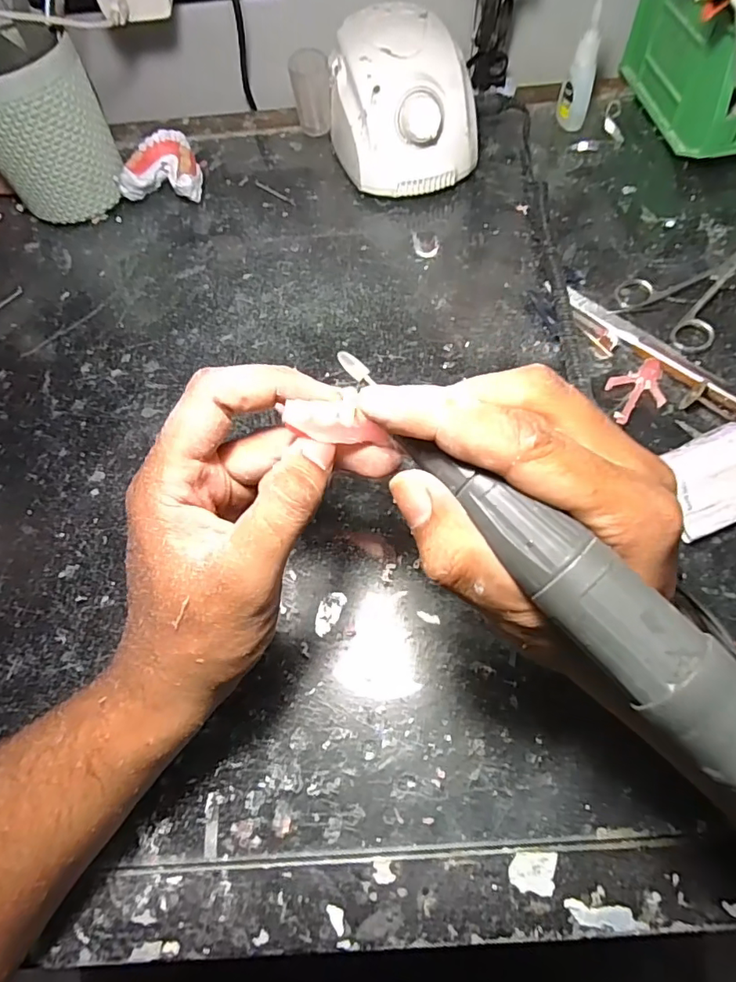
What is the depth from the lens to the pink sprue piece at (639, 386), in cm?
33.1
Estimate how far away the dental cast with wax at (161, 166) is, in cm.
43.8
